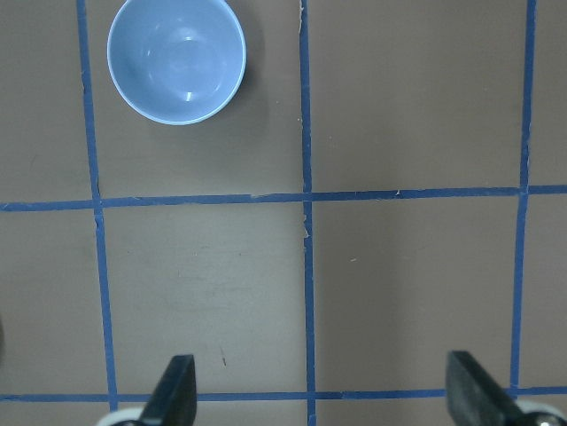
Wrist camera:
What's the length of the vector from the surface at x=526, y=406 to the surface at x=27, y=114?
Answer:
~670 mm.
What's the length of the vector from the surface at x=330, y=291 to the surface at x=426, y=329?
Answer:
~121 mm.
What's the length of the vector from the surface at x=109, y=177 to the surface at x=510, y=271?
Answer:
~469 mm.
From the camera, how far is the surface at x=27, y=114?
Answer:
~461 mm.
